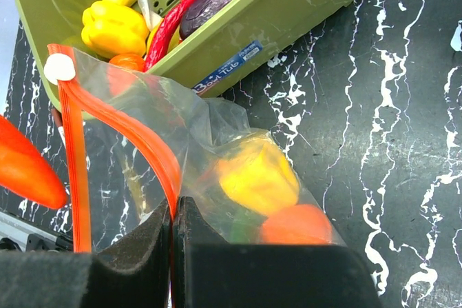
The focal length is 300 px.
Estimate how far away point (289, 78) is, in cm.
37.0
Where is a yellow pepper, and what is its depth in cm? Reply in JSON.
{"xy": [258, 176], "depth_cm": 32.5}
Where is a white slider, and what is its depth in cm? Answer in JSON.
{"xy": [59, 67], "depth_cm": 16.7}
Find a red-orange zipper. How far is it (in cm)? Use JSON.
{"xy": [127, 127], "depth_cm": 15.0}
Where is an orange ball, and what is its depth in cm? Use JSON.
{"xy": [299, 223], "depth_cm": 32.4}
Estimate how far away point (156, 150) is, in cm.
14.0
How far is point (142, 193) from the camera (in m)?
0.462
